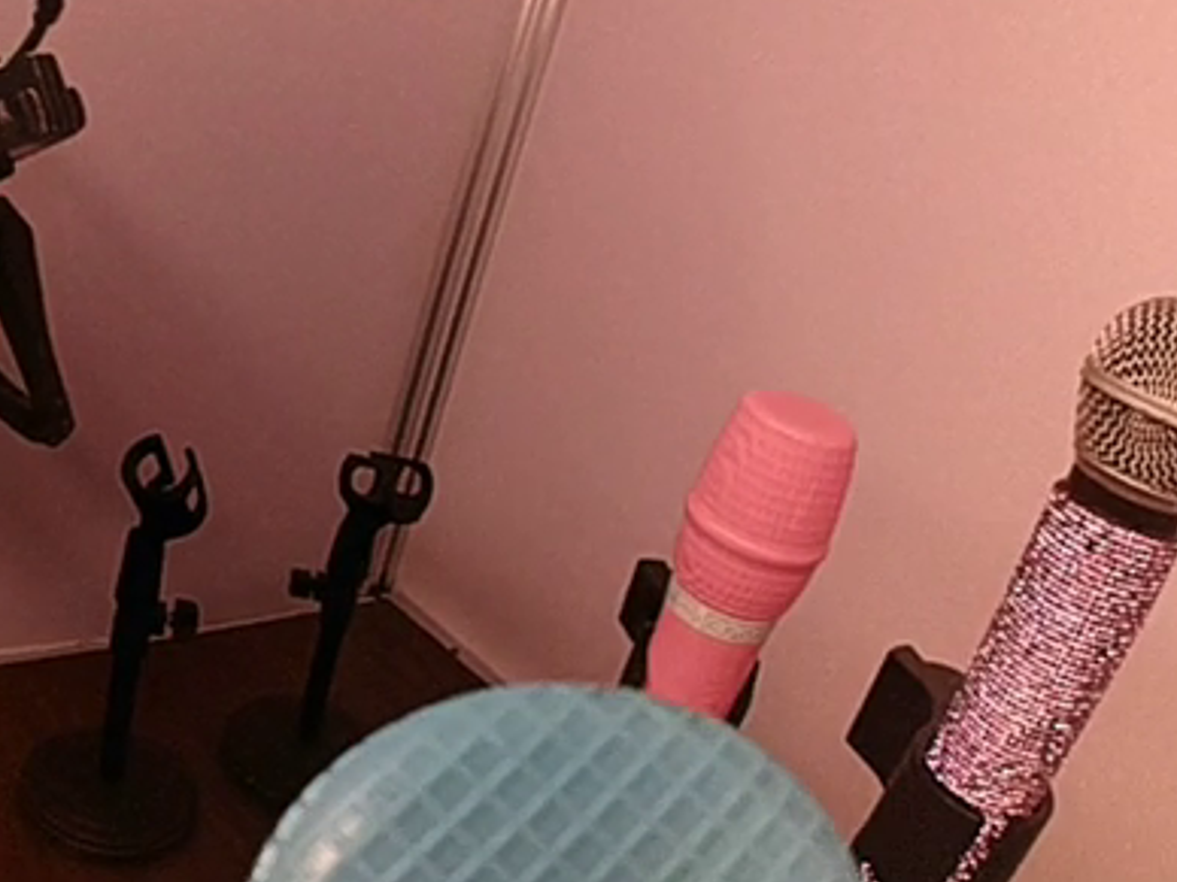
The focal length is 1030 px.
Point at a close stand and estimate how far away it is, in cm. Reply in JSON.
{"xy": [283, 741], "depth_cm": 65.6}
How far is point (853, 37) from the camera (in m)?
0.646
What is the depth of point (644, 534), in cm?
77.3
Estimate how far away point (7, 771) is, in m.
0.556
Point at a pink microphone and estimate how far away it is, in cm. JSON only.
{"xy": [768, 498], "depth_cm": 27.2}
